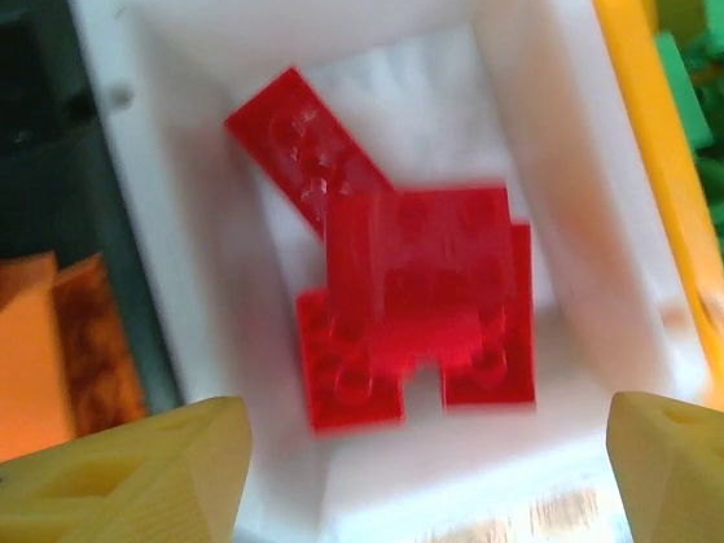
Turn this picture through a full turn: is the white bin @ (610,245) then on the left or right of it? Right
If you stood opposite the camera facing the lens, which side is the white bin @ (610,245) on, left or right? Left
